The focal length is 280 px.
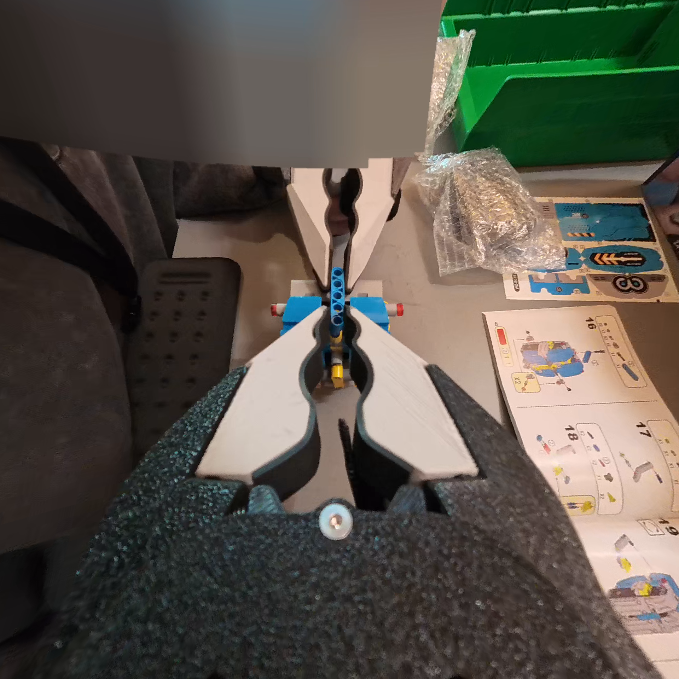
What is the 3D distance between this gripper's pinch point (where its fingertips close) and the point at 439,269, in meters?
0.177

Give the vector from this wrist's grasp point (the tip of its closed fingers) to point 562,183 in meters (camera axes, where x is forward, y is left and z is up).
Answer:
(0.181, -0.262, 0.168)

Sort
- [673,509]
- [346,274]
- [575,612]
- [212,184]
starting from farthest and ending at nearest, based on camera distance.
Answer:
1. [212,184]
2. [673,509]
3. [346,274]
4. [575,612]

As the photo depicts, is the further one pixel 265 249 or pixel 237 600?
pixel 265 249

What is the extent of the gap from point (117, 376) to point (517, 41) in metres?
0.609

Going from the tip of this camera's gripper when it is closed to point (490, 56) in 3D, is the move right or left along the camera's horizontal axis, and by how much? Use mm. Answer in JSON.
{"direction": "right", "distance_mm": 206}

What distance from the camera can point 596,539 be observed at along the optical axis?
21.4 cm

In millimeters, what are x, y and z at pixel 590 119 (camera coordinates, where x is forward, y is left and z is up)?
(283, -249, 219)

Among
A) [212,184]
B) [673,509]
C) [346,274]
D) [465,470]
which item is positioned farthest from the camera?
[212,184]

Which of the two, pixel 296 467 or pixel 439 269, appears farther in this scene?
pixel 439 269

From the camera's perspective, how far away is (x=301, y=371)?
9.3 centimetres

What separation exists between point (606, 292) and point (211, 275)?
0.399 m

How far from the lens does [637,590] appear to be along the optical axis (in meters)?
0.200

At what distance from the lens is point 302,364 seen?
0.314 ft

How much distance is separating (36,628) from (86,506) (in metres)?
0.088

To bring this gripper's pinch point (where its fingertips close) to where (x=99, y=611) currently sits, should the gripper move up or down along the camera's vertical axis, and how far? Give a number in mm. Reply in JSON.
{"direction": "down", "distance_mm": 55}

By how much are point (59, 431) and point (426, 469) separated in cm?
24.0

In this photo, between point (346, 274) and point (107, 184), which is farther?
point (107, 184)

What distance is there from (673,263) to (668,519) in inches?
9.78

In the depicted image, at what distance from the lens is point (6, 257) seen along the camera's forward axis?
0.535 ft

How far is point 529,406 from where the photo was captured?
0.247 metres

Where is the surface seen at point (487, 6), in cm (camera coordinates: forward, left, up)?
(34.6, -17.9, 40.4)

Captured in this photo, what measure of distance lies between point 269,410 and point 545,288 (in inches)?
12.68

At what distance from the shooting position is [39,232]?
176 mm

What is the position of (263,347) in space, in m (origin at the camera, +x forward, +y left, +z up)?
(0.281, 0.075, -0.008)

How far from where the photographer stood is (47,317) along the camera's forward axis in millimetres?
188

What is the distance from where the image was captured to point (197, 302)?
277 millimetres
